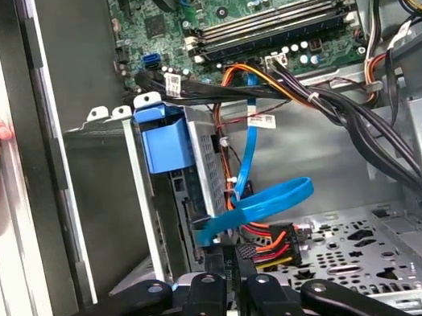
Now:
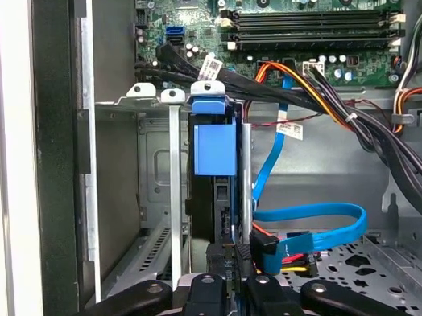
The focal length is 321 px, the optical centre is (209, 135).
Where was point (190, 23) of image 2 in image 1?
[163, 49]
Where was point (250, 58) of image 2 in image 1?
[218, 65]
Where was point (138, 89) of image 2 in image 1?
[94, 113]
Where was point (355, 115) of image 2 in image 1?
[316, 94]
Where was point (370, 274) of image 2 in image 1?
[368, 244]
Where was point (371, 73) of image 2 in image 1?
[338, 51]
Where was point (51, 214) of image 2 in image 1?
[43, 226]
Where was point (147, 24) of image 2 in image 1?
[128, 58]
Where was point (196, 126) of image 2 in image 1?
[143, 133]
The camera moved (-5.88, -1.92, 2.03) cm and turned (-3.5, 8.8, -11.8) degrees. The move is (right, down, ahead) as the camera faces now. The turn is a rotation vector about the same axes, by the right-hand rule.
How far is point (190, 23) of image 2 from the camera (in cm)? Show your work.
In image 1: (163, 49)
Lens distortion: small
Without the rotation = (163, 49) rotated by (3.5, -8.8, 11.8) degrees = (132, 11)
Disparity in x = 132 - 190 = -58 px
Pixels from centre = 132 - 209 = -77 px
Depth = (focal length * move right - pixels from centre * move ahead) / disparity = (321 * (-5.88) - (-77) * 2.03) / (-58) = (-1887.48 - (-156.31)) / (-58) = -1731.17 / (-58) = 29.8 cm
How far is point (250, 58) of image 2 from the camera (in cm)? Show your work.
In image 1: (218, 65)
Lens distortion: small
Without the rotation = (218, 65) rotated by (3.5, -8.8, 11.8) degrees = (185, 42)
Disparity in x = 185 - 250 = -65 px
Pixels from centre = 185 - 209 = -24 px
Depth = (focal length * move right - pixels from centre * move ahead) / disparity = (321 * (-5.88) - (-24) * 2.03) / (-65) = (-1887.48 - (-48.72)) / (-65) = -1838.76 / (-65) = 28.3 cm
